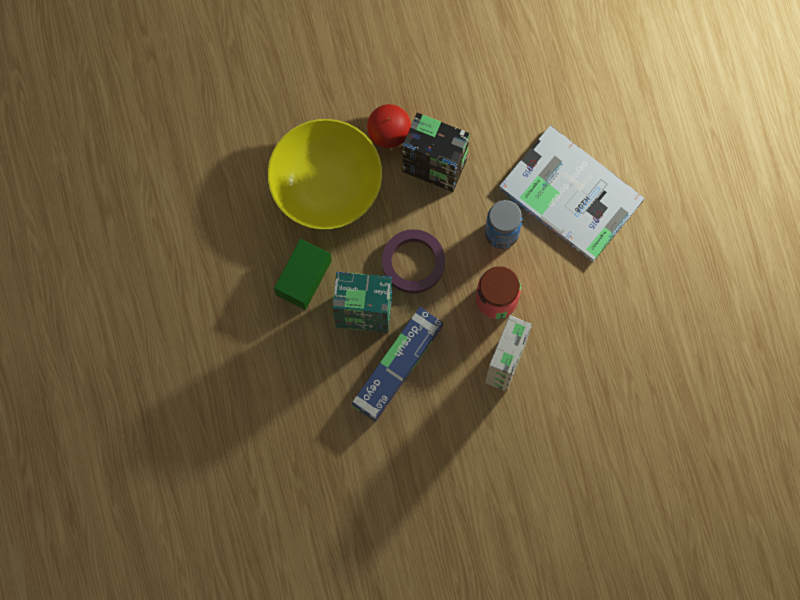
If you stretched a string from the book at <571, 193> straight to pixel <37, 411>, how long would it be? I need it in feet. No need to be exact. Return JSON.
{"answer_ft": 3}
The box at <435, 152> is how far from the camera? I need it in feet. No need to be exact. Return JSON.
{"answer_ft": 11}
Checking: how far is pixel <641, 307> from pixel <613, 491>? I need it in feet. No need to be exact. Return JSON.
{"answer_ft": 1}
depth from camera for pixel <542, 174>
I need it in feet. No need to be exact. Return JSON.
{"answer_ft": 11}
